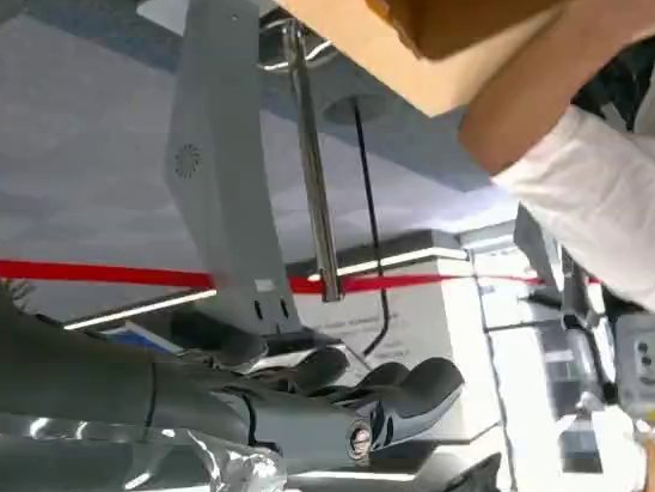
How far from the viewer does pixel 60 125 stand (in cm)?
210.2

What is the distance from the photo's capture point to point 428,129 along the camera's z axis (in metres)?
2.794

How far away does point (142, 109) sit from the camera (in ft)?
6.866

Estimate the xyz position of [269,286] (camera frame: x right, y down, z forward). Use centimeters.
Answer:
(-14.7, 10.2, 129.8)

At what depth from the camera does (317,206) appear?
1635mm

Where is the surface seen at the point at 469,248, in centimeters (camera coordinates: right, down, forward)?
(169.5, 2.9, 629.1)

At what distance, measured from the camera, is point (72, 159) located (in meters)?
2.450

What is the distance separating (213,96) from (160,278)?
20.19 inches

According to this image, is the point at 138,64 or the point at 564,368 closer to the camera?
the point at 138,64

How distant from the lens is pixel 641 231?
64.3 centimetres

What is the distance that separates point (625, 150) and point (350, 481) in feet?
18.630

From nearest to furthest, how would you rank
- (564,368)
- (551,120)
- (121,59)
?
(551,120) → (121,59) → (564,368)

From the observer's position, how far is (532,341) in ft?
19.335

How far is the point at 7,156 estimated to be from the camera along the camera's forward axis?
2.304 meters

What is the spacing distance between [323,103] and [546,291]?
2.020 meters

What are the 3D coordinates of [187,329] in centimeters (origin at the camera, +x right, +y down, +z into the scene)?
(-33.1, 19.7, 120.3)

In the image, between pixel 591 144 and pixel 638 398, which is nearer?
pixel 591 144

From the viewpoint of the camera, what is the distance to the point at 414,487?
527.4cm

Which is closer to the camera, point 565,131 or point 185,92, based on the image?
point 565,131

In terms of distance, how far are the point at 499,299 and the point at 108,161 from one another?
492.9cm

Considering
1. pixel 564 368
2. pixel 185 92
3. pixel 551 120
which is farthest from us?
pixel 564 368

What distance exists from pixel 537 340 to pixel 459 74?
5.877m

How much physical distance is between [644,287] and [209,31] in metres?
1.161
